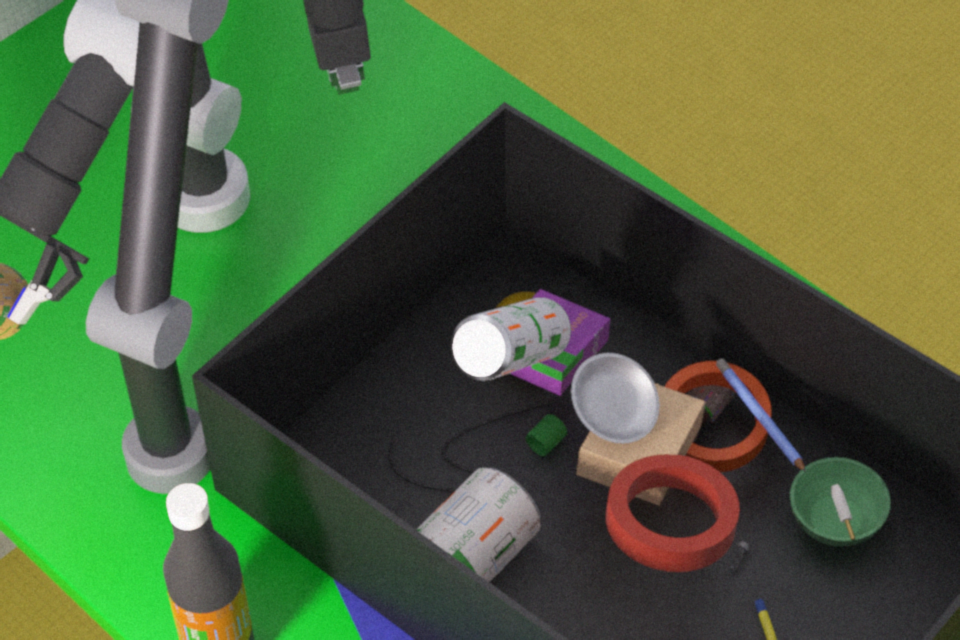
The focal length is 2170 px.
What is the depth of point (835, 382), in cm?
188.2
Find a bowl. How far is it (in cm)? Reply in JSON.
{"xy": [615, 398], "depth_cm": 183.6}
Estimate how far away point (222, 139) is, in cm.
202.2
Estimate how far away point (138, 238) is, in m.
1.711
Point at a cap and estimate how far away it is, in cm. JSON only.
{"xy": [546, 435], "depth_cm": 191.1}
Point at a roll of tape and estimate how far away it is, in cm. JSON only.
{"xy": [664, 547], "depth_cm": 170.5}
